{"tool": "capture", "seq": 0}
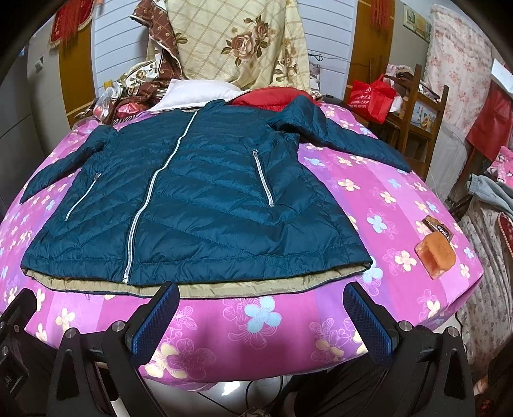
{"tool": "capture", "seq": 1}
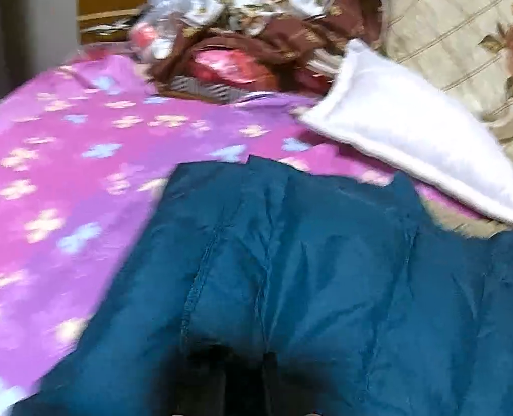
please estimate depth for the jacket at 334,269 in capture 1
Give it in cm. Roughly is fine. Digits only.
15
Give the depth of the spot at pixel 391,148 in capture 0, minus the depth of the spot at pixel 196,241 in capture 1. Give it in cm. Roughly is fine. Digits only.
31
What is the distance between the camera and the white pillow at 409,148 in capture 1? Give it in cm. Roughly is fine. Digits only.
38
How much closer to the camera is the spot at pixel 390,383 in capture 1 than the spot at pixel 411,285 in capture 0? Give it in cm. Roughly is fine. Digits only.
9
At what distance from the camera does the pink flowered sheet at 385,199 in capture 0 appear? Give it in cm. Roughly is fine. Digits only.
34
